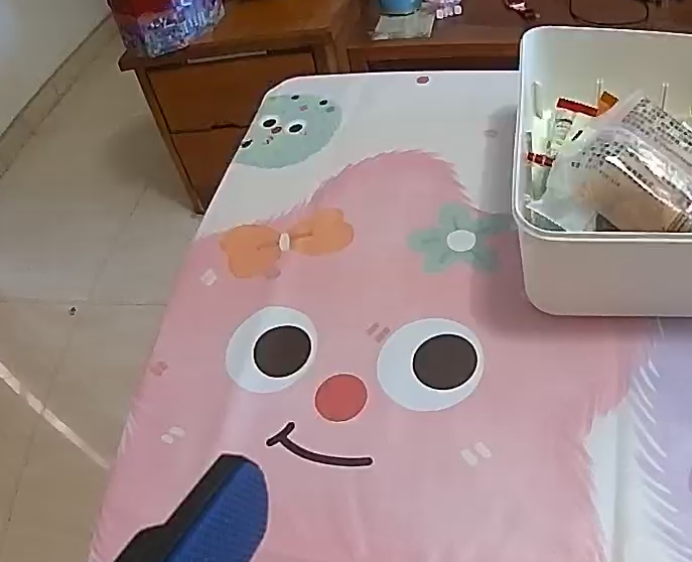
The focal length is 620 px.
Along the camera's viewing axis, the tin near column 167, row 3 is 111.2 centimeters out.
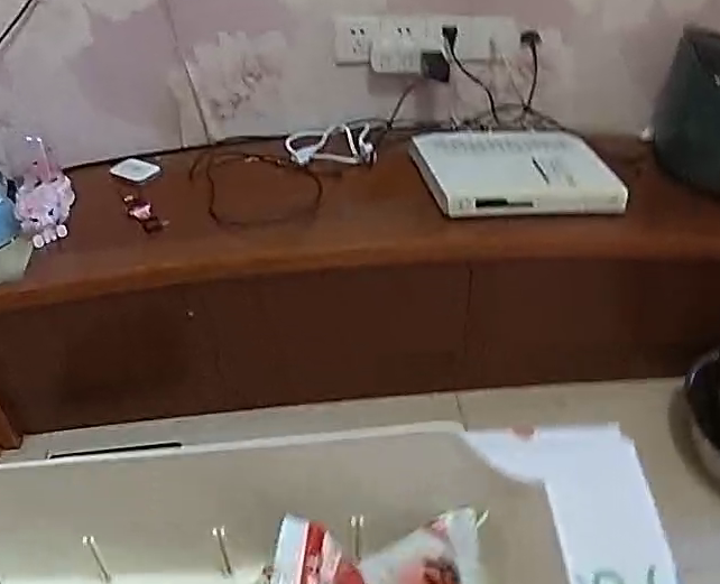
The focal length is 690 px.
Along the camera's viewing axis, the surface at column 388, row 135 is 129.7 centimeters out.
